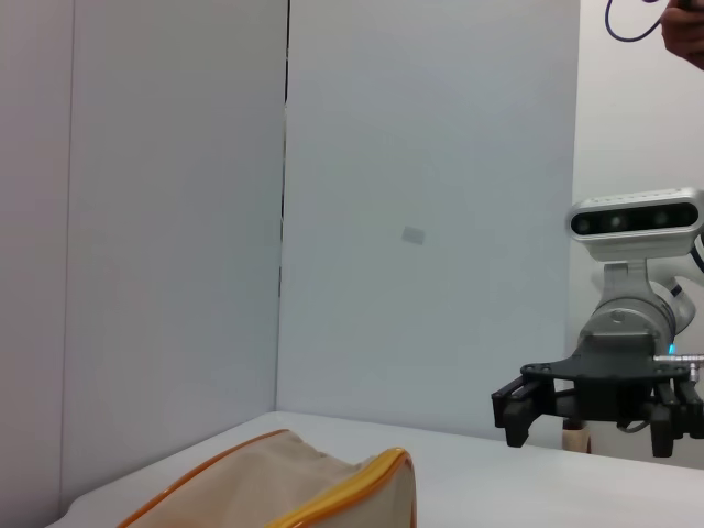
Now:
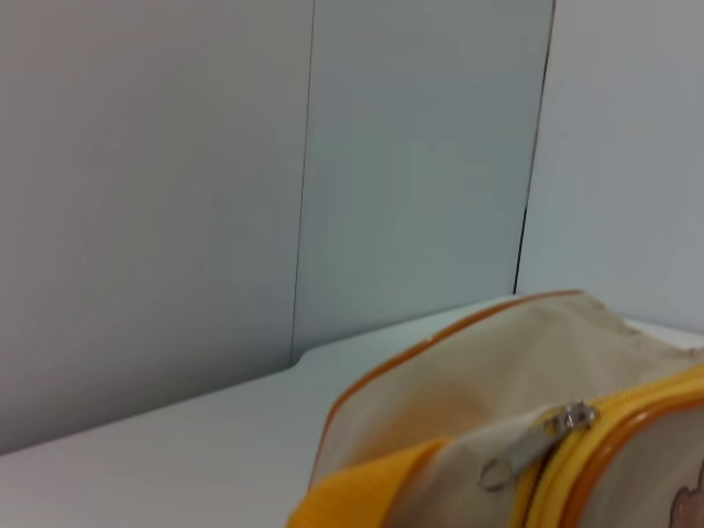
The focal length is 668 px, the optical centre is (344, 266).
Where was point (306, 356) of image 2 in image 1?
[73, 507]
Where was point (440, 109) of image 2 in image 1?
[191, 258]
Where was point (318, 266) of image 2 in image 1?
[83, 414]
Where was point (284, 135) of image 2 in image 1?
[42, 300]
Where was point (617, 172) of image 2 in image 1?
[345, 296]
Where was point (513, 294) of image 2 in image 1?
[274, 407]
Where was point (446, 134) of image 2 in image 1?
[198, 278]
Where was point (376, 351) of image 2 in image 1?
[145, 486]
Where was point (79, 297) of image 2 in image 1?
out of view
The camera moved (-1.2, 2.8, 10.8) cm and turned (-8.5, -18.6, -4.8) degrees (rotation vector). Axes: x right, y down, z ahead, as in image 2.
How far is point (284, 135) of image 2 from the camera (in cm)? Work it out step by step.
Match in image 1: (42, 300)
Lens distortion: small
With the camera's turn undone = (42, 300) rotated by (8.5, 18.6, 4.8) degrees = (279, 186)
Disparity in y = 186 − 135 = 51 px
Pixels from centre = 186 − 266 = -80 px
Depth = (focal length × move down − pixels from centre × move ahead) / disparity = (668 × 2.8 − (-80) × 10.8) / 51 = (1870.4 − (-864)) / 51 = 2734.4 / 51 = 53.6 cm
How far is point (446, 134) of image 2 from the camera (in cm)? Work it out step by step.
Match in image 1: (198, 278)
Lens distortion: small
With the camera's turn undone = (198, 278) rotated by (8.5, 18.6, 4.8) degrees = (421, 175)
Disparity in y = 175 − 134 = 41 px
Pixels from centre = 175 − 266 = -91 px
Depth = (focal length × move down − pixels from centre × move ahead) / disparity = (668 × 2.8 − (-91) × 10.8) / 41 = (1870.4 − (-982.8)) / 41 = 2853.2 / 41 = 69.6 cm
